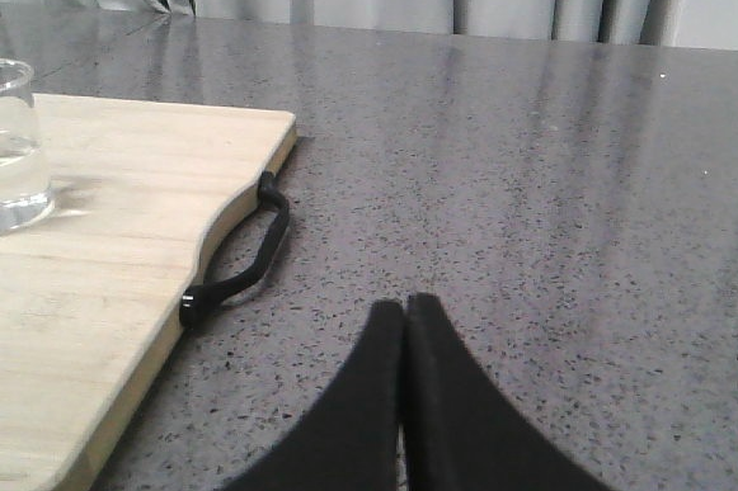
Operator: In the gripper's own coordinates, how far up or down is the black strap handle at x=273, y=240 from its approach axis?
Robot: Down 0.05 m
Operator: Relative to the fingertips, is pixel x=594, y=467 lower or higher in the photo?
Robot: Lower
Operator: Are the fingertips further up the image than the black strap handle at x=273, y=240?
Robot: No
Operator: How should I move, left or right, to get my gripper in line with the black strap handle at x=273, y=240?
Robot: Left
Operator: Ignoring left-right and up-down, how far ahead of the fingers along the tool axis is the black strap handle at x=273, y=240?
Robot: ~0.15 m
